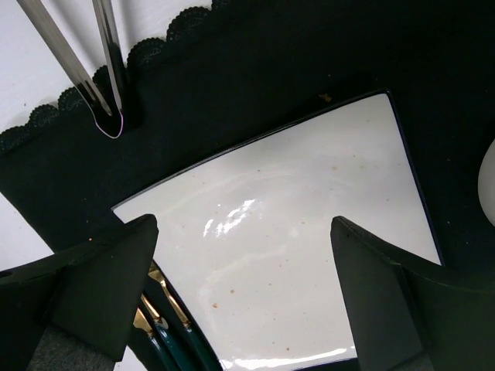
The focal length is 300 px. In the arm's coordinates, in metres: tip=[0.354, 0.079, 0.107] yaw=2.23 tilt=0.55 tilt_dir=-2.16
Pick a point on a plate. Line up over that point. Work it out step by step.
Plate: pixel (243, 253)
Going straight down, the gripper lands at: (266, 175)
Offset right in the image: about -0.018 m
Offset up in the image: about -0.067 m
Image right, in the arm's axes = (cos(yaw), sin(yaw)) = (cos(2.23), sin(2.23)) = (-0.612, 0.790)
Image up, in the arm's axes = (-sin(yaw), cos(yaw)) = (-0.790, -0.612)
Move = offset right * image right + offset up * image up = -0.018 * (-0.612, 0.790) + (-0.067) * (-0.790, -0.612) = (0.064, 0.027) m
Target = tip + move = (0.354, 0.079) + (0.064, 0.027) = (0.418, 0.106) m
Length of the move = sqrt(0.064^2 + 0.027^2) = 0.069 m
Lined up before the move (within 0.02 m)? 0.069 >= 0.02, so no
